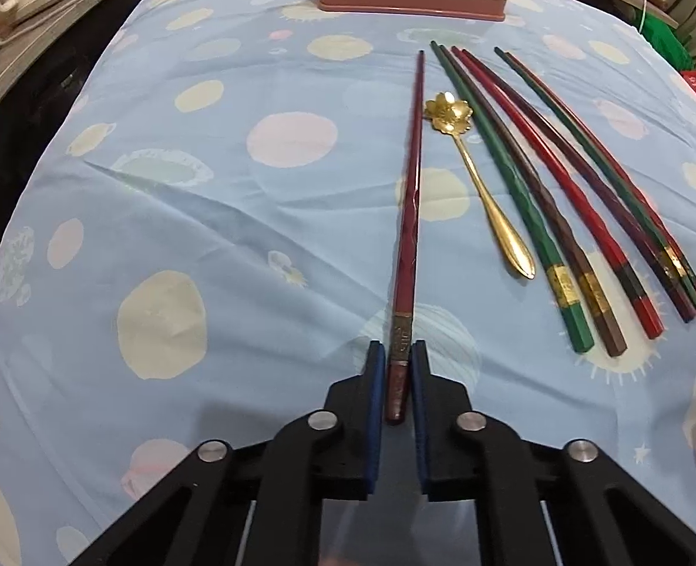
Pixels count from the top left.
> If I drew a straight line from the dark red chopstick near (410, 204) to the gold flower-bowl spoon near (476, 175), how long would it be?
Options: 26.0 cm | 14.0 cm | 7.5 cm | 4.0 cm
4.0 cm
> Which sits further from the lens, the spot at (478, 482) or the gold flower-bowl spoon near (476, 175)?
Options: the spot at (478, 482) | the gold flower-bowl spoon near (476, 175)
the gold flower-bowl spoon near (476, 175)
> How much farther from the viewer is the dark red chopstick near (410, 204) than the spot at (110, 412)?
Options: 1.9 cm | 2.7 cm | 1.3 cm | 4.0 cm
4.0 cm
